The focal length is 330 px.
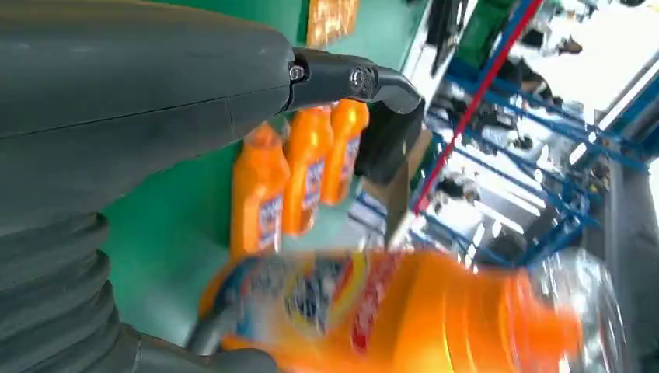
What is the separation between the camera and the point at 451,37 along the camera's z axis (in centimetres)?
90.7

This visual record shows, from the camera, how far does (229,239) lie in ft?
1.79

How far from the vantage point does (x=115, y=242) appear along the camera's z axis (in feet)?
1.14

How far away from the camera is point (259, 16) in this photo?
37.2cm

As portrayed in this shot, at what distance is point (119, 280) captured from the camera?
37.8cm
